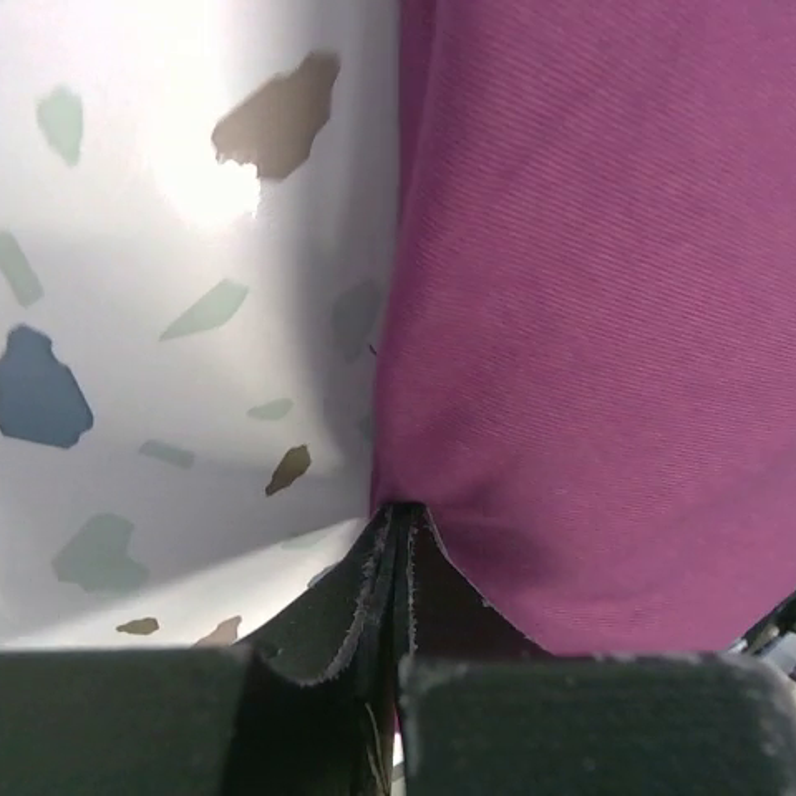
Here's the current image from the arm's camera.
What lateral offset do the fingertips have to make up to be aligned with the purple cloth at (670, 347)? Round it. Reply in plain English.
My estimate is 5 cm to the right.
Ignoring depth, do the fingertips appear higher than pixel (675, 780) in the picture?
Yes.
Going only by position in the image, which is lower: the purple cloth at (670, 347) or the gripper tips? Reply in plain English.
The gripper tips are lower in the image.
